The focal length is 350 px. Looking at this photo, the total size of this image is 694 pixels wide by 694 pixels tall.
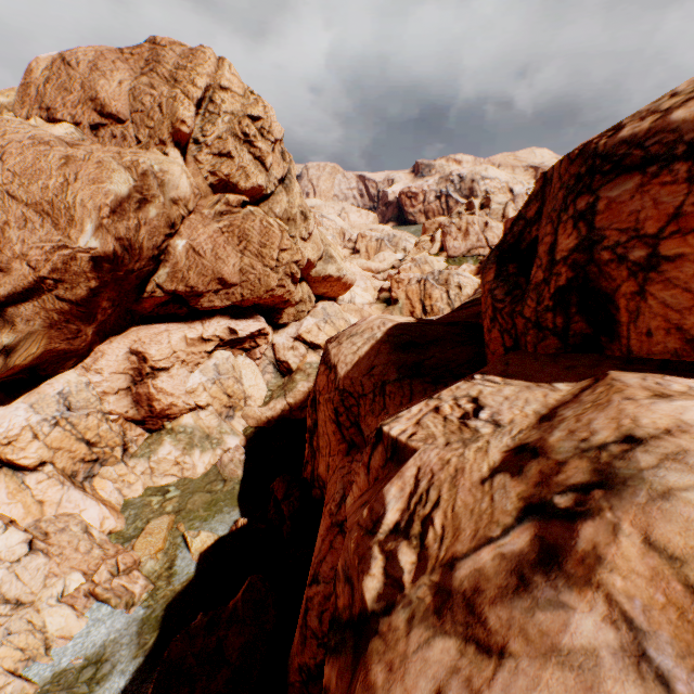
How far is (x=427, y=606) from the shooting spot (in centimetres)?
435

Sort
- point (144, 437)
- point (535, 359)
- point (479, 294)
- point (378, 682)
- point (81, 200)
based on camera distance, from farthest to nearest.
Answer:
point (144, 437) → point (479, 294) → point (81, 200) → point (535, 359) → point (378, 682)

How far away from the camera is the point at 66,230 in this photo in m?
20.6

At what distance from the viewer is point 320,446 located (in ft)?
68.3

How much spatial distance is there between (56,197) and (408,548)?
26.3 meters

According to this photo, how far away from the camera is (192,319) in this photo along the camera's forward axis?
3397 cm

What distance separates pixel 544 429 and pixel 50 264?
26.1 m

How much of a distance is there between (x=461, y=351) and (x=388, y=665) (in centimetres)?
1365

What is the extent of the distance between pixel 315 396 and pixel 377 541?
16041 millimetres

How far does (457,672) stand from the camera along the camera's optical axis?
3.56m

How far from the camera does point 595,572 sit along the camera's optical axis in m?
3.55

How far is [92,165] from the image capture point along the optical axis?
22094 mm

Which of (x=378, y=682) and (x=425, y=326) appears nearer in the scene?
(x=378, y=682)

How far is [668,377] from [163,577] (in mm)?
25530

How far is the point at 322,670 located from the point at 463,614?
1140 cm

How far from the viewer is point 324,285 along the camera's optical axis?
4266 centimetres

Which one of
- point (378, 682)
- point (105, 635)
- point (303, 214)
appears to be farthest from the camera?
point (303, 214)

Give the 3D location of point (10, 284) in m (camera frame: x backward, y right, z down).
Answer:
(-19.75, -19.16, -3.55)

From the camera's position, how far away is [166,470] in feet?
93.7

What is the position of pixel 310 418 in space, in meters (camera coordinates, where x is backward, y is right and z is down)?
(-22.09, -2.31, 4.52)

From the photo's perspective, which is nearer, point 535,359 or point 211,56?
point 535,359

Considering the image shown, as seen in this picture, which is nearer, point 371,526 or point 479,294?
point 371,526

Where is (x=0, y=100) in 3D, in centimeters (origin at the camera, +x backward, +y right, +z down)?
(-2872, -2867, -2042)
